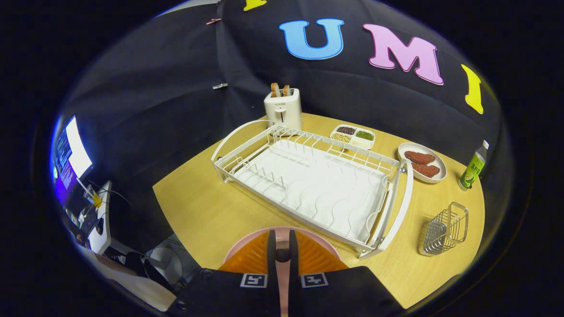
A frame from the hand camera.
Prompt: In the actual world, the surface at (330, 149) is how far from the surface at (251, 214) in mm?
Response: approx. 307 mm

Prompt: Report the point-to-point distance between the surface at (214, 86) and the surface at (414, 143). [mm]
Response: approx. 1037 mm

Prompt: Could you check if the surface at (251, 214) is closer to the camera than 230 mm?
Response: no

